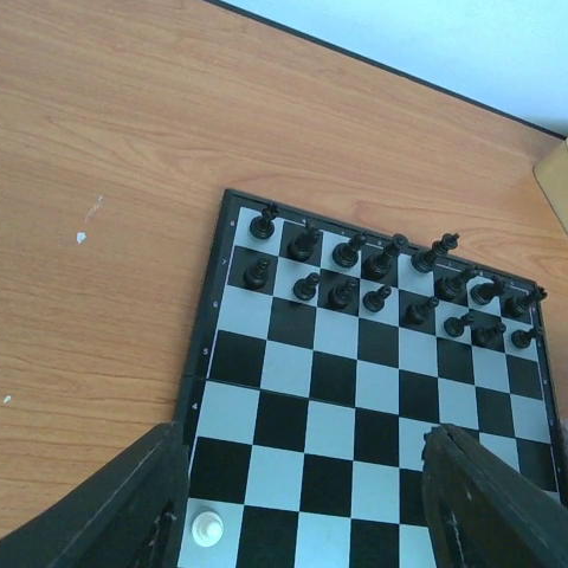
Planning a pinch grasp: is the white pawn at (207, 523) narrower than the 0.03 m finger gap?
(A) No
(B) Yes
Answer: B
nearer the camera? the board at (310, 401) or the white pawn at (207, 523)
(A) the board
(B) the white pawn
Answer: B
what is distance between the board at (310, 401) and the white pawn at (207, 523)
(A) 0.05 m
(B) 0.09 m
(C) 0.24 m
(D) 0.15 m
Answer: B
